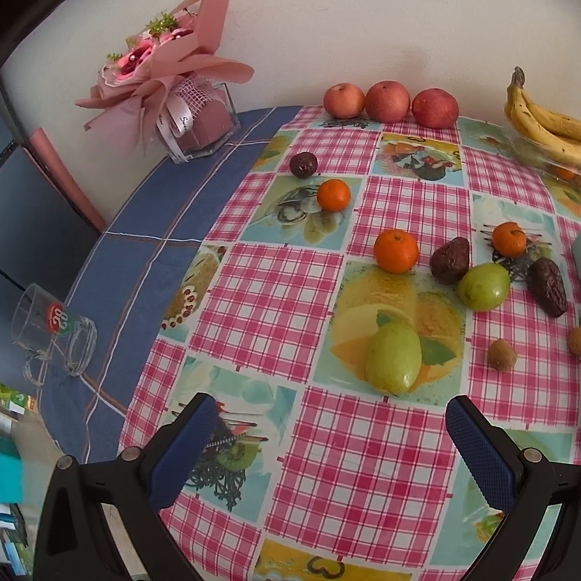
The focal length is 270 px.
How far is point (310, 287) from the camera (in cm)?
24.2
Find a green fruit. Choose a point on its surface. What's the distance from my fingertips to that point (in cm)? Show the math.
Where the fingertips would meet: pixel (328, 386), depth ≈ 13.1 cm
Green fruit: pixel (393, 357), depth ≈ 17.5 cm
Ahead = object depth − fingertip depth = 17.5 − 13.1 = 4.4 cm
Right of the fingertips ≈ 4.3 cm
Down from the fingertips ≈ -0.7 cm
Total distance = √(ahead² + right² + down²) = √(4.4² + 4.3² + (-0.7)²) = 6.2 cm
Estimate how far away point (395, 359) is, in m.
0.175
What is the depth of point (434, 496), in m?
0.153
